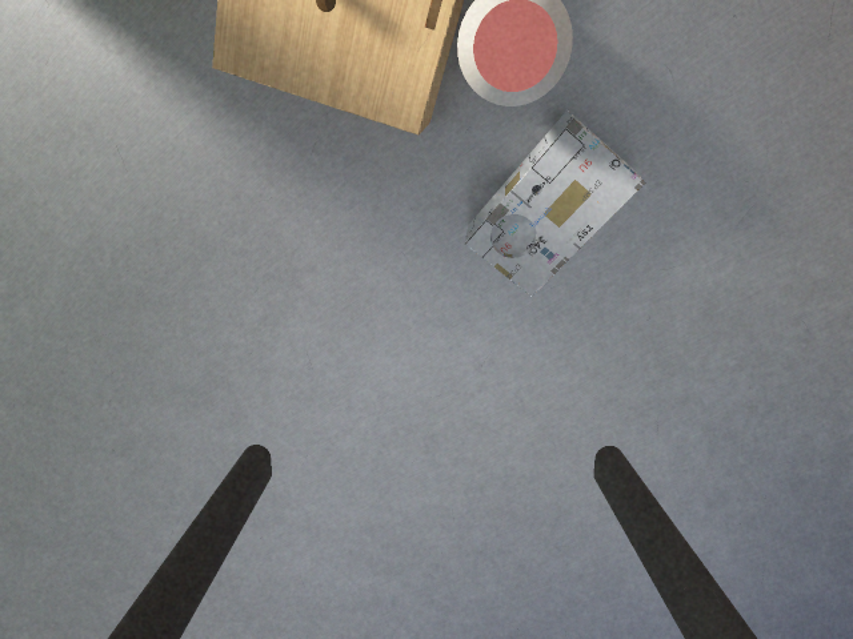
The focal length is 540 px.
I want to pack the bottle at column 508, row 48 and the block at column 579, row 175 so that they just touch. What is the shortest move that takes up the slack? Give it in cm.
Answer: about 2.1 cm
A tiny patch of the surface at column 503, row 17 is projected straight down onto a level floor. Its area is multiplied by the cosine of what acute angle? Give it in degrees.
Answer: about 0°
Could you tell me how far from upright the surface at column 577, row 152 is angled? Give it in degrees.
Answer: about 90°
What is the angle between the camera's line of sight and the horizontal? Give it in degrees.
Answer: about 61°
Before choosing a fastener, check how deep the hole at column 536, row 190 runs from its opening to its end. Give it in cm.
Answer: about 0.6 cm
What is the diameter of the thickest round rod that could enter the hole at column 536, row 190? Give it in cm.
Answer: about 0.5 cm
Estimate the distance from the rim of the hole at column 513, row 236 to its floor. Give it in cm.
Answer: about 0.5 cm
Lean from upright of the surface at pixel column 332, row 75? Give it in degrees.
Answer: about 90°
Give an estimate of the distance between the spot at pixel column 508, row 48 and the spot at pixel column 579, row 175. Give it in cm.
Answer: about 9.4 cm
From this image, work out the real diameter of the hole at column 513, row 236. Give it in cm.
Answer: about 2.5 cm
